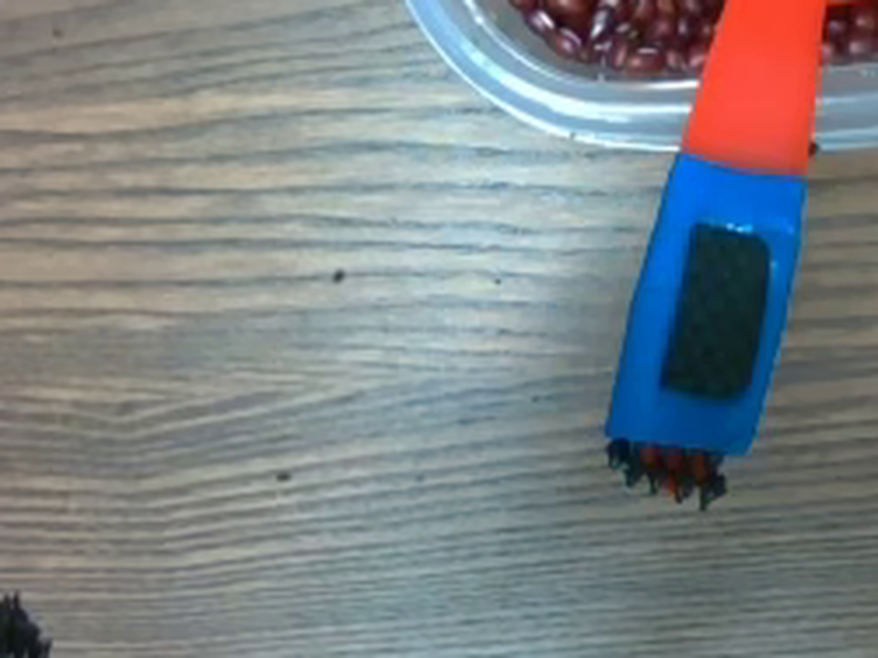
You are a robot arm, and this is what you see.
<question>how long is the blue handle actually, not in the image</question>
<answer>1.7 inches</answer>
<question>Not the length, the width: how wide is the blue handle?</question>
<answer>0.9 inches</answer>
